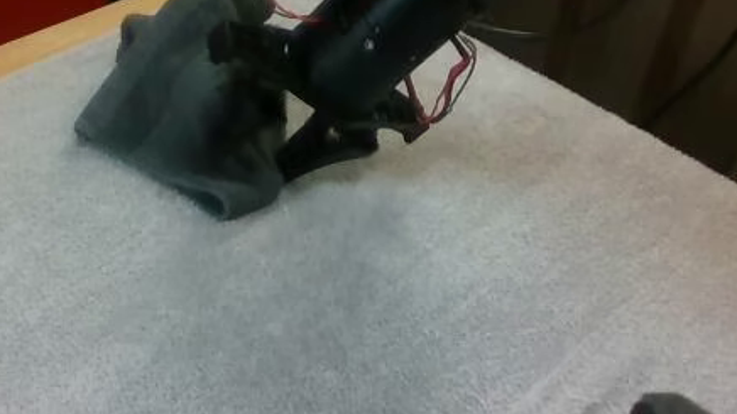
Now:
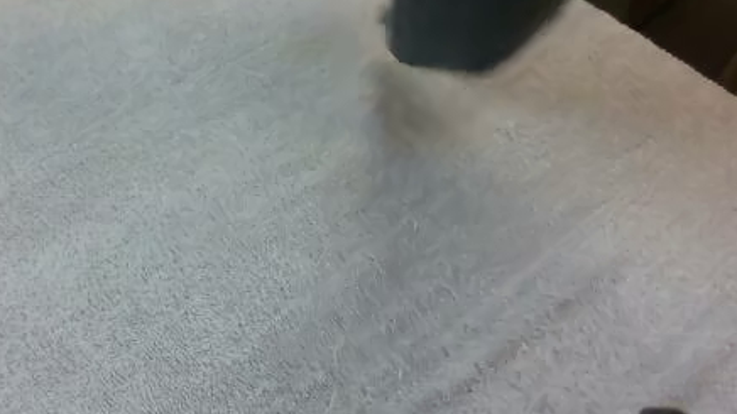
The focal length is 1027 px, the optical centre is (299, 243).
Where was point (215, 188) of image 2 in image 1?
[240, 305]
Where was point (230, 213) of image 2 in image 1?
[256, 329]
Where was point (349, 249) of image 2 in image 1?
[373, 360]
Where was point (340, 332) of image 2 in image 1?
out of view
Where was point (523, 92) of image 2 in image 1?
[537, 196]
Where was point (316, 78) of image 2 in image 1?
[334, 192]
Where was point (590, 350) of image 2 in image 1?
out of view
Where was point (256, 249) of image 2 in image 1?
[282, 364]
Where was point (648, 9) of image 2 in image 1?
[657, 103]
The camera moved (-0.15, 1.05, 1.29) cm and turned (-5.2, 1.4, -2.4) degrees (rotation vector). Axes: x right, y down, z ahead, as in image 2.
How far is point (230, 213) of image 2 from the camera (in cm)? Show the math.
Same point in image 1: (256, 329)
Lens distortion: small
With the camera's turn undone = (256, 329) rotated by (5.2, -1.4, 2.4) degrees = (229, 233)
Disparity in y = 233 - 213 = 20 px
Pixels from centre = 233 - 243 = -10 px
Depth = (focal length * move down - pixels from centre * move ahead) / disparity = (1027 * 1.05 - (-10) * 1.29) / 20 = (1078.35 - (-12.9)) / 20 = 1091.25 / 20 = 54.6 cm
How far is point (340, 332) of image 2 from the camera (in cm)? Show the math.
Same point in image 1: out of view, so can't triangulate
Depth ≈ 50.3 cm
